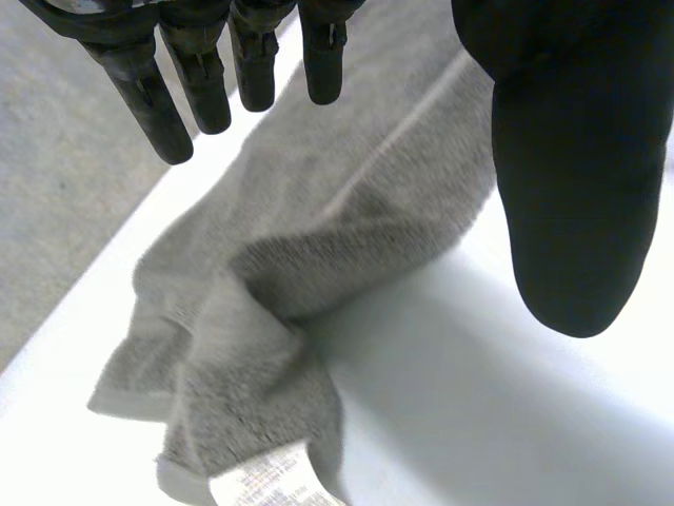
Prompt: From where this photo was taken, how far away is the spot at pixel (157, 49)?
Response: 63.9cm

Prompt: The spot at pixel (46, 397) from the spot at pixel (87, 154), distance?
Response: 35.0cm

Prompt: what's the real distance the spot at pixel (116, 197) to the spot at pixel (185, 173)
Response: 12.7cm

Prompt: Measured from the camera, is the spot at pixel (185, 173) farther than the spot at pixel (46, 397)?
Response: yes

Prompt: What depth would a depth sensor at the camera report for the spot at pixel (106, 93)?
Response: 61.5cm

